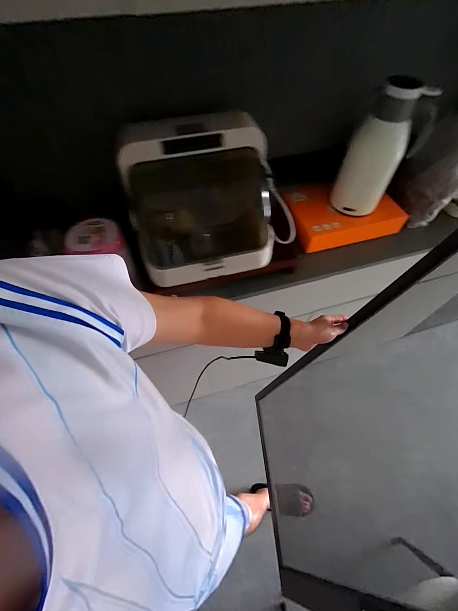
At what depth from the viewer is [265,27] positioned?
1.106 ft

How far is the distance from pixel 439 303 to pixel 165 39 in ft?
4.969

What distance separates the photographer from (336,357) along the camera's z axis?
1571 mm

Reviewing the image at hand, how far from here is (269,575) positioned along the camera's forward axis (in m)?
1.086

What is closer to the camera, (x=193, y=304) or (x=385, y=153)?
(x=193, y=304)

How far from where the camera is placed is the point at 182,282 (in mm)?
666

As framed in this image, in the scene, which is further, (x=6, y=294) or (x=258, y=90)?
(x=258, y=90)

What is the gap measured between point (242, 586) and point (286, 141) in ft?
5.392

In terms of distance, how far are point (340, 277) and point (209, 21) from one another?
2.172ft

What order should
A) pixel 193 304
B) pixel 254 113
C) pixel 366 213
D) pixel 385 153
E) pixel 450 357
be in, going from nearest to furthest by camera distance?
pixel 193 304 < pixel 254 113 < pixel 385 153 < pixel 366 213 < pixel 450 357

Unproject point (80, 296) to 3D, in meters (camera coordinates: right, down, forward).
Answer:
(-0.139, -0.009, 0.246)

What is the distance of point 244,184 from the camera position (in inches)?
23.35

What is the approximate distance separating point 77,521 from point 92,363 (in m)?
0.112

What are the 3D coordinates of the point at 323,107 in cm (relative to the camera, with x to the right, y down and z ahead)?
(22.8, -47.8, 63.8)

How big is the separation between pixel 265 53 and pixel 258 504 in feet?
4.213

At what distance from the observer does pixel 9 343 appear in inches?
7.68

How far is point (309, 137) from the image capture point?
2.378 feet

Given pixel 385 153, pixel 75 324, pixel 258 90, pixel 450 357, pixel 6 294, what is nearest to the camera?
pixel 6 294

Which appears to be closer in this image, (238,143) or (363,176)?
(238,143)

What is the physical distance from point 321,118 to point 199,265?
491mm

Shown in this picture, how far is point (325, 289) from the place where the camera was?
0.824 m

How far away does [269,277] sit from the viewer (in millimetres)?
739

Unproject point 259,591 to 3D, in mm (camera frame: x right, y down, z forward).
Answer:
(124, 1155, 1067)
